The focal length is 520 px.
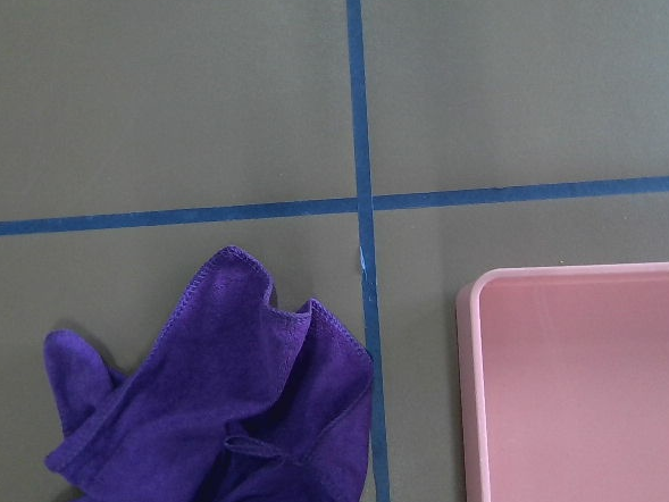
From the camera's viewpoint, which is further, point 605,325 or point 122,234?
point 122,234

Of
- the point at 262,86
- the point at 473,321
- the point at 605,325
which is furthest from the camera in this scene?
the point at 262,86

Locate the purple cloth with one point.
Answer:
(214, 418)

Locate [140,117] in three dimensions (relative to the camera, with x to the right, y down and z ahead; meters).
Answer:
(-0.136, -0.094, 0.370)

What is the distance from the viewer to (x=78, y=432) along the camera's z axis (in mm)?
346

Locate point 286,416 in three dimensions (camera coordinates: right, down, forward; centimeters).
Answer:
(-3.1, 10.9, 34.8)

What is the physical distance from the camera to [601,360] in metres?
0.337

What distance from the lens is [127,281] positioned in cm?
36.8

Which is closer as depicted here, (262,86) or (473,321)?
(473,321)

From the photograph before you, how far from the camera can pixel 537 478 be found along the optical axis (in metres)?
0.337

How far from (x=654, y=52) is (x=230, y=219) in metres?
0.307

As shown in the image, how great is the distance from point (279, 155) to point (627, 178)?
23.2 cm

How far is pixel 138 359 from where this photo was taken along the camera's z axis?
36.8 centimetres

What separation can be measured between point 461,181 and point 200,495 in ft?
0.886

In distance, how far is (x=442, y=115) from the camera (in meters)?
0.354

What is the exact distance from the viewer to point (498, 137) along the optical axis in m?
0.351

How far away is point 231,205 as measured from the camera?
1.192 ft

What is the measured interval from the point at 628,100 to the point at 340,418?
283 mm
